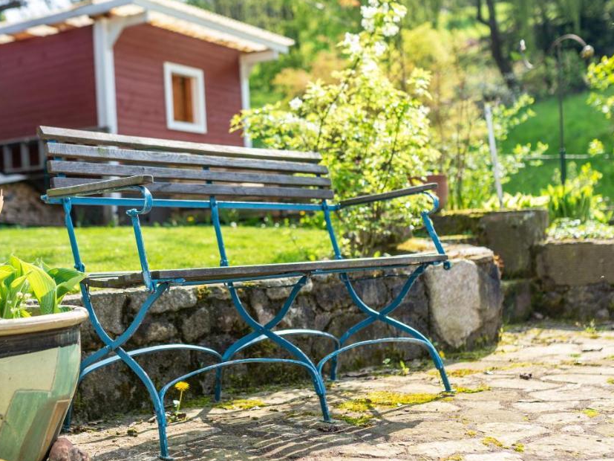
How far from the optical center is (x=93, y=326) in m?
2.93

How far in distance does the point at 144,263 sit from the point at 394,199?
248 cm

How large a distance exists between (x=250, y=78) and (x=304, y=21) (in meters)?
2.24

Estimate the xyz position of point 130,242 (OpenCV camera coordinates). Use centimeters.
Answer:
(-125, 9, 595)

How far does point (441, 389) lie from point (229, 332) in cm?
94

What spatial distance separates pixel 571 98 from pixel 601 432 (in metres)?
23.5

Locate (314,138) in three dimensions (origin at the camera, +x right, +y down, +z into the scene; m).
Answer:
(0.04, -0.52, 4.85)

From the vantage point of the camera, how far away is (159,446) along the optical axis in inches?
107

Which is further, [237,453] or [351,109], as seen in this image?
[351,109]

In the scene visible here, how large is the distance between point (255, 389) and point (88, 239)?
287 cm

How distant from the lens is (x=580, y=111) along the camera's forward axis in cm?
2260

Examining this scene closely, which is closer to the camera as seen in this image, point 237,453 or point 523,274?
point 237,453

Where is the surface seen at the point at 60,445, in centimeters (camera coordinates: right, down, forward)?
(-67, 59, 228)

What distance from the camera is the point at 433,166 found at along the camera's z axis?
7822 mm

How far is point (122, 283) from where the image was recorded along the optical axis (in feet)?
8.77

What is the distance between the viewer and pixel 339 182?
187 inches

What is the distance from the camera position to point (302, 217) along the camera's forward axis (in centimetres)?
487

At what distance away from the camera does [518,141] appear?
21571 millimetres

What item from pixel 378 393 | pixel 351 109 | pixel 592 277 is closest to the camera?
pixel 378 393

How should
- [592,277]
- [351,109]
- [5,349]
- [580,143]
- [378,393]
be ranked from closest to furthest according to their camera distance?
[5,349], [378,393], [351,109], [592,277], [580,143]

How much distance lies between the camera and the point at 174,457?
260 centimetres

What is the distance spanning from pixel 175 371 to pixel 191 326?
7.9 inches

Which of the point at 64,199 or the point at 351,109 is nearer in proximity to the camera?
the point at 64,199
